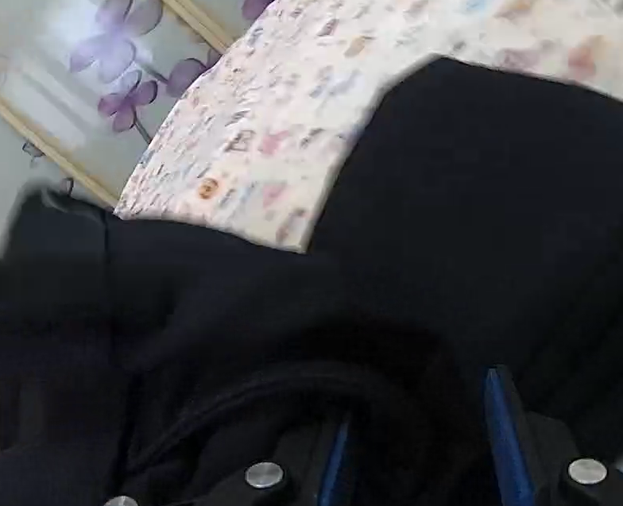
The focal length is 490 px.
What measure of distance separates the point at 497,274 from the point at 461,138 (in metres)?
0.061

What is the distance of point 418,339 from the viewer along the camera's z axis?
0.407ft

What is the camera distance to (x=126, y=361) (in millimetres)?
123

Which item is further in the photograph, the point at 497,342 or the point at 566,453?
the point at 497,342

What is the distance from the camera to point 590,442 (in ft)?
0.313

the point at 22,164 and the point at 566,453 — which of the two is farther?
the point at 22,164

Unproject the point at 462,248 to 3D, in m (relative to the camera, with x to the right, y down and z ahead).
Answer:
(0.045, -0.002, 0.141)

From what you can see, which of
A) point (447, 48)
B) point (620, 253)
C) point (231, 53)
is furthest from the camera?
point (231, 53)

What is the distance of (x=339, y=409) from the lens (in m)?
0.103

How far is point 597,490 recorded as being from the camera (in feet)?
0.200

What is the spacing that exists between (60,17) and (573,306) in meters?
2.261

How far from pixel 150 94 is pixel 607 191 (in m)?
2.138

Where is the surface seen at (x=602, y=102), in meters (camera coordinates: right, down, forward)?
(0.089, -0.049, 0.128)

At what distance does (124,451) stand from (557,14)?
0.900 feet

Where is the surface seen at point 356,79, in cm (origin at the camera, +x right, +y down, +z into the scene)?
(3.1, -13.8, 37.1)

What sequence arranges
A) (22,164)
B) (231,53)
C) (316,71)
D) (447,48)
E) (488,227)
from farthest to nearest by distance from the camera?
(22,164) > (231,53) > (316,71) > (447,48) > (488,227)

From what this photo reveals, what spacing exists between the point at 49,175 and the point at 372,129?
7.145 ft

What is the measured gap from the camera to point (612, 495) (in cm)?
5.9

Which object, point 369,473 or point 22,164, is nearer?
point 369,473

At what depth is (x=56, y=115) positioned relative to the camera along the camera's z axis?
189.3 centimetres

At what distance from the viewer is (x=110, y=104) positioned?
194.6cm

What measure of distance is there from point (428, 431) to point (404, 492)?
0.018 metres

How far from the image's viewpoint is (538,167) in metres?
0.134
